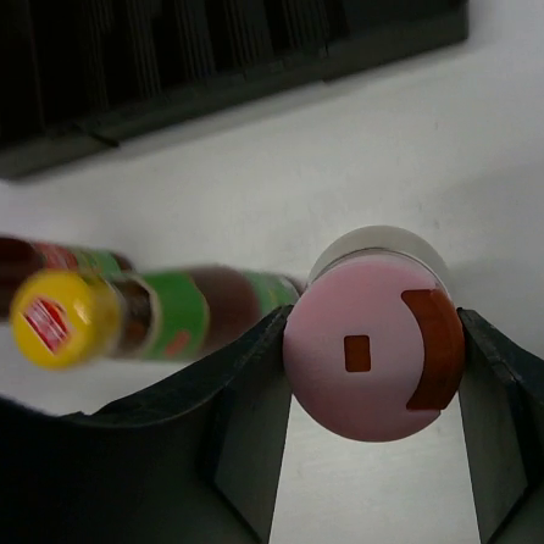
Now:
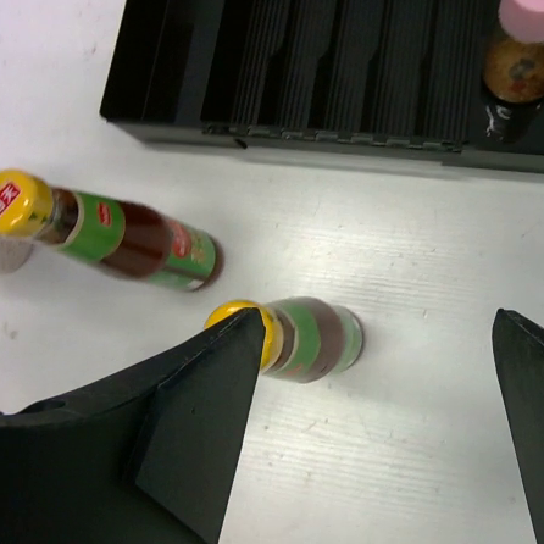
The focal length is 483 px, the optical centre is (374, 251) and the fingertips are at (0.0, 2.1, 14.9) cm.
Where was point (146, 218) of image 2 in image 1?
[12, 252]
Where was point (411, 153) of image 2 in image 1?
[283, 79]
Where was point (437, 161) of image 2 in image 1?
[317, 80]
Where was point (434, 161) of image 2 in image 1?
[314, 81]
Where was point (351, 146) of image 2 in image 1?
[221, 99]
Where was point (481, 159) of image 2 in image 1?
[355, 54]
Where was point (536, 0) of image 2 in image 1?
out of view
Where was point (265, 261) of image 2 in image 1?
[175, 256]
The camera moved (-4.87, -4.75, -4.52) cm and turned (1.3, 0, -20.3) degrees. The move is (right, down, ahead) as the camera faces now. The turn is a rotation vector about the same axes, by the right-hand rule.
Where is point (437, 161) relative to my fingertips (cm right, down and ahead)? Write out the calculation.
In image 1: (317, 80)
Lens distortion: small
Corrected for the turn = (317, 80) rotated by (-1.3, 0, 20.3) degrees = (378, 83)
Parallax in y = 83 - 161 = -78 px
Pixels from centre = 83 - 251 = -168 px
Depth = (focal length * move down - pixels from centre * move ahead) / parallax = (483 * (-4.75) - (-168) * (-4.52)) / (-78) = (-2294.25 - 759.36) / (-78) = -3053.61 / (-78) = 39.1 cm
Right of the camera = (x - centre x) * depth / focal length = (437 - 374) * 39.1 / 483 = 5.1 cm
Down from the camera = (y - centre y) * depth / focal length = (161 - 251) * 39.1 / 483 = -7.3 cm
From the fingertips = (right, down, depth) - fingertips = (5.1, -7.3, 39.1) - (0.0, 2.1, 14.9) = (5.1, -9.4, 24.2) cm
Would closing now pinch that exact spot? no
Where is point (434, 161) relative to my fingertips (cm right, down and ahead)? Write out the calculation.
In image 1: (314, 81)
Lens distortion: small
Corrected for the turn = (314, 81) rotated by (-1.3, 0, 20.3) degrees = (375, 83)
Parallax in y = 83 - 161 = -78 px
Pixels from centre = 83 - 251 = -168 px
Depth = (focal length * move down - pixels from centre * move ahead) / parallax = (483 * (-4.75) - (-168) * (-4.52)) / (-78) = (-2294.25 - 759.36) / (-78) = -3053.61 / (-78) = 39.1 cm
Right of the camera = (x - centre x) * depth / focal length = (434 - 374) * 39.1 / 483 = 4.9 cm
Down from the camera = (y - centre y) * depth / focal length = (161 - 251) * 39.1 / 483 = -7.3 cm
From the fingertips = (right, down, depth) - fingertips = (4.9, -7.3, 39.1) - (0.0, 2.1, 14.9) = (4.9, -9.4, 24.2) cm
Would closing now pinch that exact spot? no
